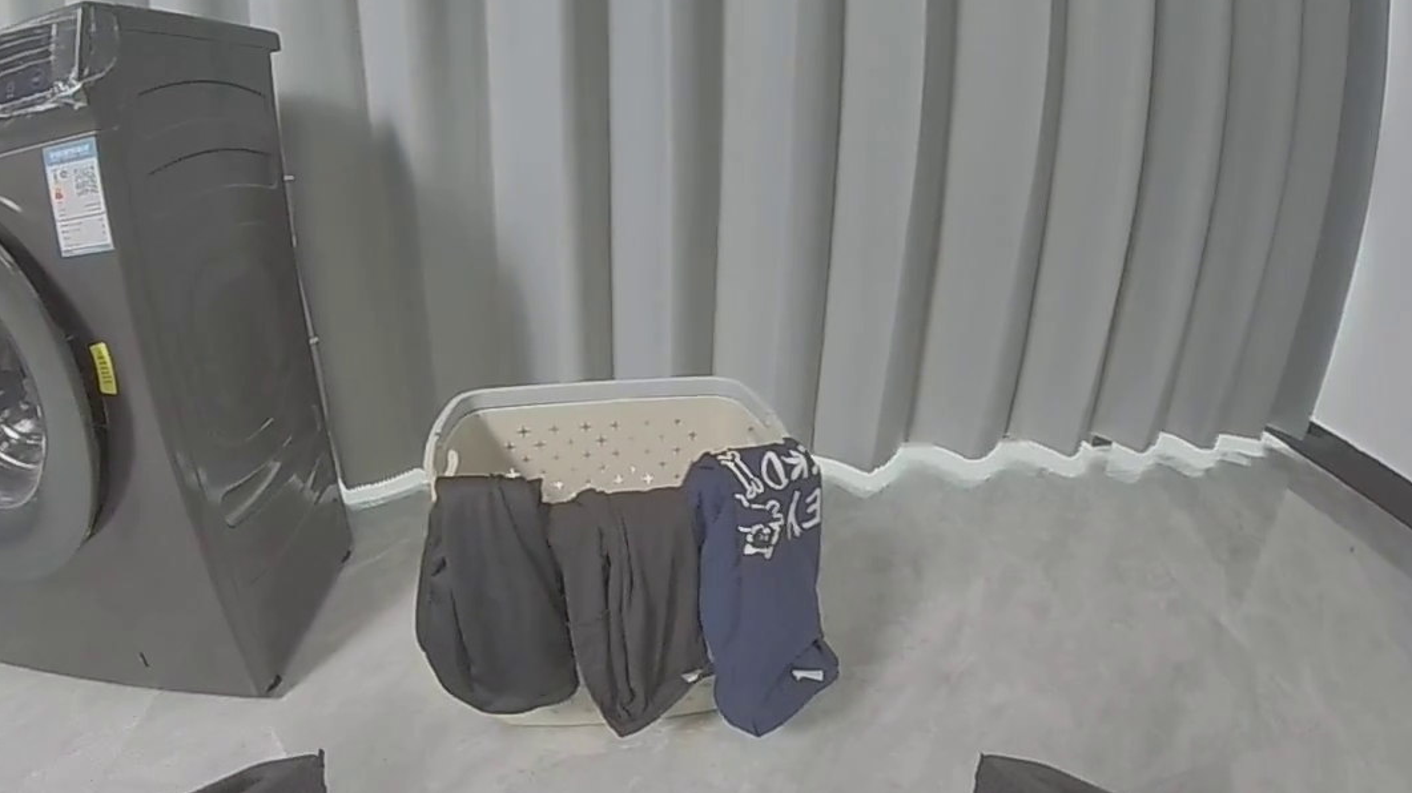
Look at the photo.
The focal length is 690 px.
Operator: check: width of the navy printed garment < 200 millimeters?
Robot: yes
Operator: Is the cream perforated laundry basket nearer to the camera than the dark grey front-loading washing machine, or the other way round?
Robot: the dark grey front-loading washing machine
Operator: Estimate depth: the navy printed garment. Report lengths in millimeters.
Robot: 641 millimeters
